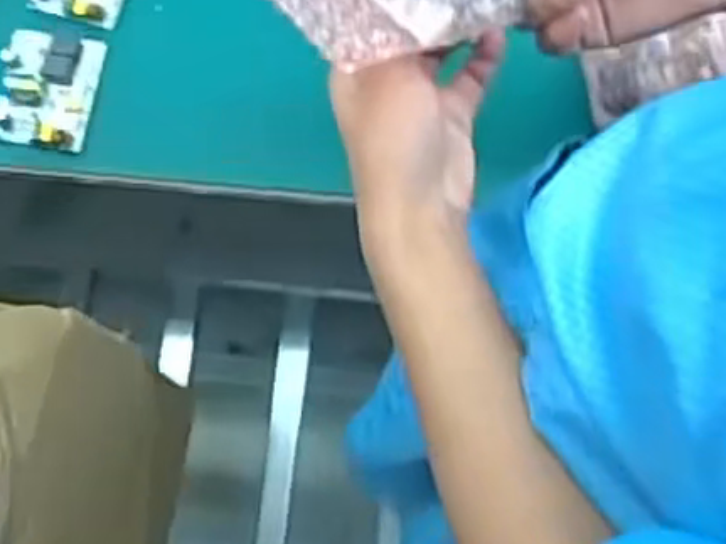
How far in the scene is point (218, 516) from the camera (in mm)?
1383

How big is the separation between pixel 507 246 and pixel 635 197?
161 mm

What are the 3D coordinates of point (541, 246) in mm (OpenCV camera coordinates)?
(73, -11, 461)

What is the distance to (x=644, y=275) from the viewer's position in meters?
0.388

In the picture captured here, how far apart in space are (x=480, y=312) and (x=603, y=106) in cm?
29.4

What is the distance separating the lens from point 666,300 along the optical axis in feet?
1.219

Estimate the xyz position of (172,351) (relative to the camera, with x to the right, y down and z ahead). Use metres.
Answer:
(-0.189, 0.077, 1.117)

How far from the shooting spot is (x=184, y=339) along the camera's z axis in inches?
44.10

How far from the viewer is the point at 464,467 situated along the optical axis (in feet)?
1.557

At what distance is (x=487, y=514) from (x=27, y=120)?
441mm

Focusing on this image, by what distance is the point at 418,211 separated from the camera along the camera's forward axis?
501 millimetres

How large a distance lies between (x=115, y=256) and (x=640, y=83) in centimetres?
62.2

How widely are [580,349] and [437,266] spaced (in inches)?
3.39

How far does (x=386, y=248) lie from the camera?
19.46 inches

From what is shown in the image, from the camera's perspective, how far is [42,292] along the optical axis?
1131mm

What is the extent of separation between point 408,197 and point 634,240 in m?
0.126

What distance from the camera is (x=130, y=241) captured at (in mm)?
1147

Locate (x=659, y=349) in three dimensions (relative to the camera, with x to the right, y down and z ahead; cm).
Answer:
(9.5, 2.4, 36.7)
